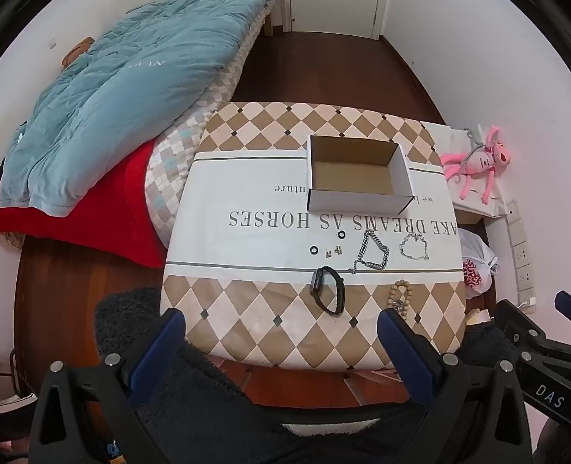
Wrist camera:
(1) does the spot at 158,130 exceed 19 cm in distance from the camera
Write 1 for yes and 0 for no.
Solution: 1
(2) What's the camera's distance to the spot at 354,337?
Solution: around 33.3 cm
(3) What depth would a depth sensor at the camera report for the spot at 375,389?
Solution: around 65.8 cm
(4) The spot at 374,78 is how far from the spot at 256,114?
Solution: around 132.8 cm
